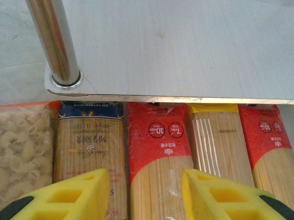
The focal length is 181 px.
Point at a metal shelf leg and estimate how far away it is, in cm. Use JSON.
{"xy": [53, 41], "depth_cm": 13.3}
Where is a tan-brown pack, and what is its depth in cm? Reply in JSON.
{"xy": [89, 137], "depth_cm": 20.2}
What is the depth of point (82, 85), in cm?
18.2
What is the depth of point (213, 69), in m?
0.232
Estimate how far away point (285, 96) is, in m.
0.247
